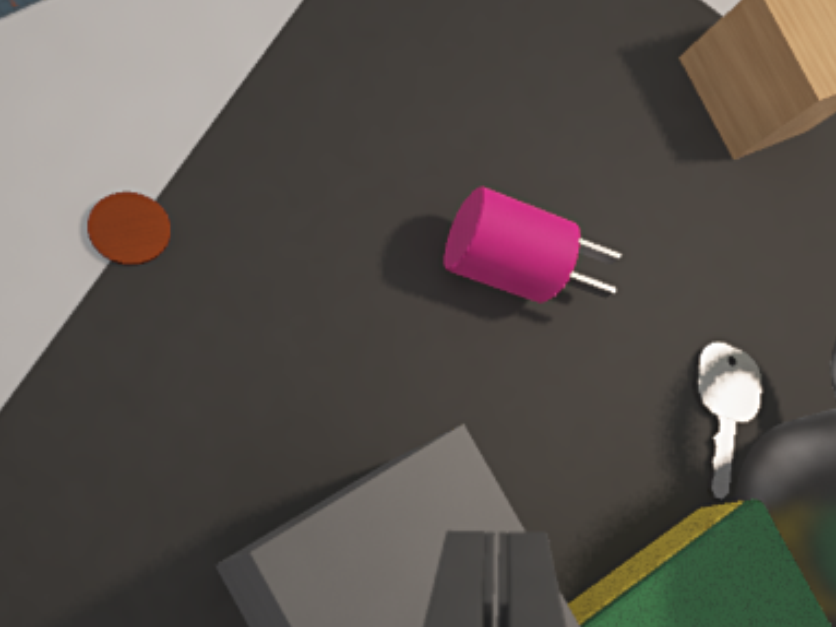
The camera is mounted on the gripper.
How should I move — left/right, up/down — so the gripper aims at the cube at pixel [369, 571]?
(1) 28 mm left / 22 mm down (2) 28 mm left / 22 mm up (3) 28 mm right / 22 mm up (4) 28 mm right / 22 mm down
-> 1
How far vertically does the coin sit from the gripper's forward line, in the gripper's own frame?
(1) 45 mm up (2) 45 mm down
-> 1
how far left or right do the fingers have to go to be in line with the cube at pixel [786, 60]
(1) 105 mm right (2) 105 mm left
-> 1
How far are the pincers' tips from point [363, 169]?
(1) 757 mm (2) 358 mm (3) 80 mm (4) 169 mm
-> 4
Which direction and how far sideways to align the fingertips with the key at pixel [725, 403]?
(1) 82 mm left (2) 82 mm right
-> 2
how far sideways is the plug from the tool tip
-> 6 mm right.
